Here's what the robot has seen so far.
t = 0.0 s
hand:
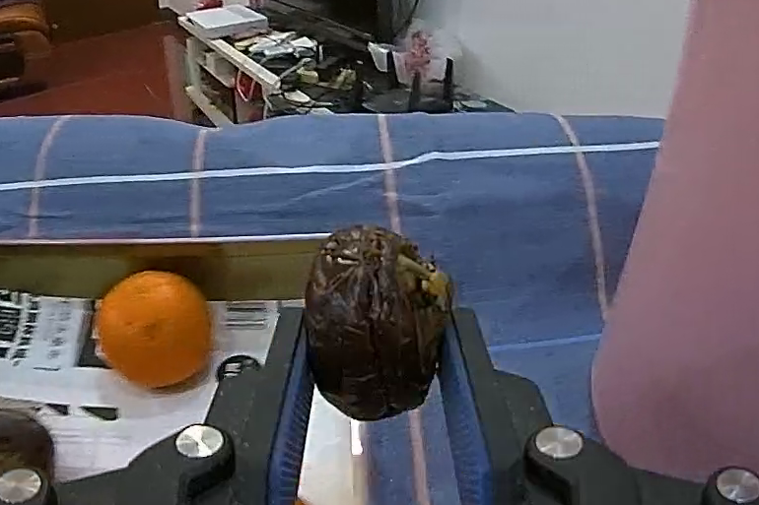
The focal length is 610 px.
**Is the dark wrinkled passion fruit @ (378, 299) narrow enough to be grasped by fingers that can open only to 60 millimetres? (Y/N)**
Y

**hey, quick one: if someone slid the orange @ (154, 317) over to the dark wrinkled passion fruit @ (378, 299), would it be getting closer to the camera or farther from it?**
closer

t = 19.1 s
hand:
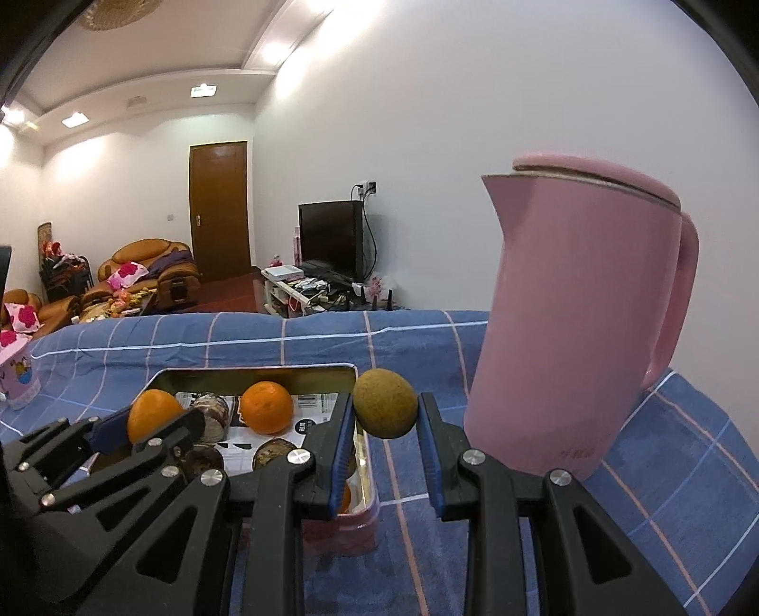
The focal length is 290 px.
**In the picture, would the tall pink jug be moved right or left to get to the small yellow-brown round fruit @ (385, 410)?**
left

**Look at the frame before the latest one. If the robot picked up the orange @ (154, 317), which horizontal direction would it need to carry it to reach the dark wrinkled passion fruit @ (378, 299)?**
right

